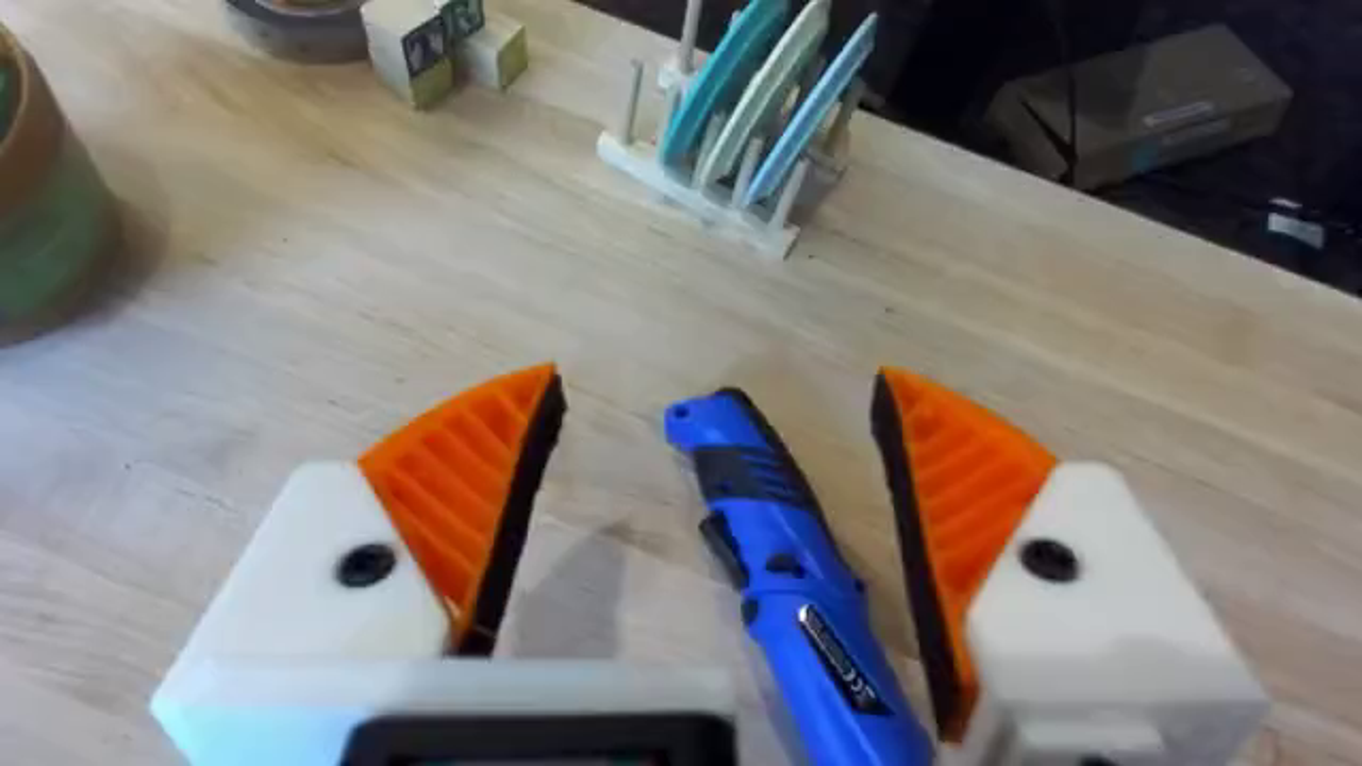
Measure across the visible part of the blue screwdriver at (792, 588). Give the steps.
Physical size ≈ 5.0 cm
Edge pixels: (741, 610), (847, 565)
Apparent size = sqrt((847 - 741)^2 + (610 - 565)^2) = 115 px
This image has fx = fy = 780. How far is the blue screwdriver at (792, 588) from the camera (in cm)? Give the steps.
Depth = focal length * physical size / apparent size = 780 * 5.0 / 115 = 33.9 cm
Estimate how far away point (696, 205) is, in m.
0.448
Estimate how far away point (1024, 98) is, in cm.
161.7
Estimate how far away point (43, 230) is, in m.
0.336
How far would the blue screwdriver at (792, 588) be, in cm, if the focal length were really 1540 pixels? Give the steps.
Depth = focal length * physical size / apparent size = 1540 * 5.0 / 115 = 67.0 cm
